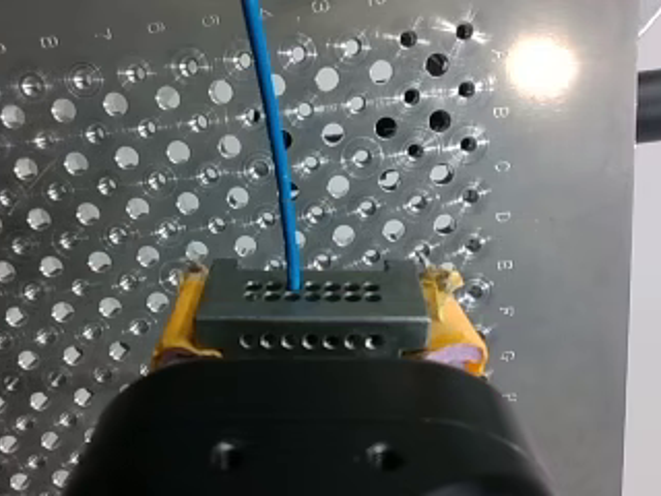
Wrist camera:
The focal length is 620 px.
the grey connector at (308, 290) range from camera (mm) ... 118
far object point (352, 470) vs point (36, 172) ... point (36, 172)
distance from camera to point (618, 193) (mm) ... 263
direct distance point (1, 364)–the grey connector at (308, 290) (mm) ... 208
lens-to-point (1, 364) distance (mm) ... 267
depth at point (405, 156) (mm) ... 252
